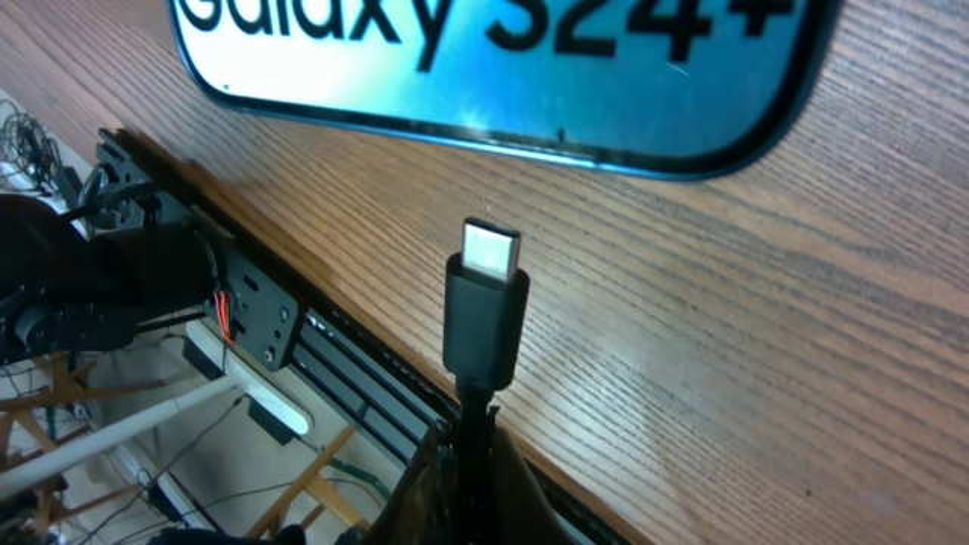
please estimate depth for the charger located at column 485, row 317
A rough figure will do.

I'd estimate 9 centimeters.

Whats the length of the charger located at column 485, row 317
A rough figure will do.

Probably 3 centimeters.

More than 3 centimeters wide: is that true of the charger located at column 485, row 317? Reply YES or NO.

NO

